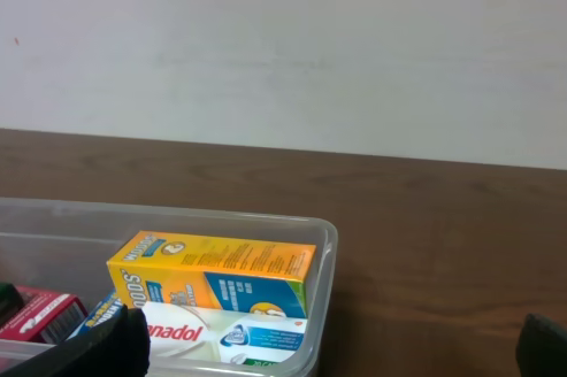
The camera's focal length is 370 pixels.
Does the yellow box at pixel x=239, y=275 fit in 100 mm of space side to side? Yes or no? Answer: Yes
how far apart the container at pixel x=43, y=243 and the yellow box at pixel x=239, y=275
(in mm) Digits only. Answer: 199
